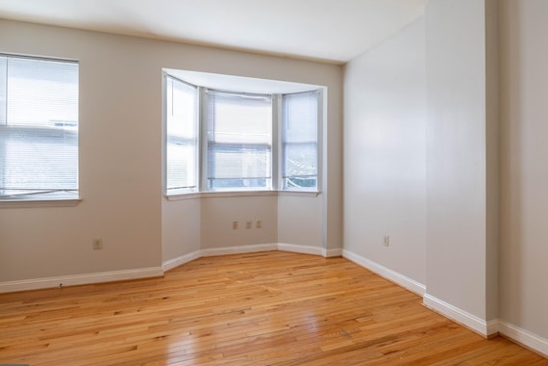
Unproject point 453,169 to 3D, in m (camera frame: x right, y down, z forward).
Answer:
(1.43, -0.10, 2.31)

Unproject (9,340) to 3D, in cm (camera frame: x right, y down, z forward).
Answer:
(-185, 110, 199)

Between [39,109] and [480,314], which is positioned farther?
[39,109]

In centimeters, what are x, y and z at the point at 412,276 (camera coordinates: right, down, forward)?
(140, 94, 292)

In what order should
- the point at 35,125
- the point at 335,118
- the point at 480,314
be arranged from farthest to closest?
1. the point at 335,118
2. the point at 35,125
3. the point at 480,314

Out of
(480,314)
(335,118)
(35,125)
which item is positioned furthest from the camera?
(335,118)

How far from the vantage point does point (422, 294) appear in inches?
109

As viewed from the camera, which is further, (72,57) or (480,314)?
(72,57)

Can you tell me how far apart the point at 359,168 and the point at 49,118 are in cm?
352

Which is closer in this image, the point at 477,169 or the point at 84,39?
the point at 477,169

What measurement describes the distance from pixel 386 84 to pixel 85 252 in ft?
12.3

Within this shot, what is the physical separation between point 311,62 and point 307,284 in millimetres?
2842

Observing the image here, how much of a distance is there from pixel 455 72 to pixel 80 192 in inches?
144

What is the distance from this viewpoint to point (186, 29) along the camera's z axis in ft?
9.79

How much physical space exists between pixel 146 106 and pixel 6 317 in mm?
2259

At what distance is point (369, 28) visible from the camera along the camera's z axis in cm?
300

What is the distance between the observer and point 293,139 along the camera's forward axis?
172 inches

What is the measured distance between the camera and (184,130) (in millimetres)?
3847

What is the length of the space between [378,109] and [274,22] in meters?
1.51

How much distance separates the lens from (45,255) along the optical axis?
2901 millimetres

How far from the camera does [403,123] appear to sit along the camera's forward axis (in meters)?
3.01

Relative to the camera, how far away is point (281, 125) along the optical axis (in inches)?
175

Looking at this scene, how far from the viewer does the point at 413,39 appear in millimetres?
2853
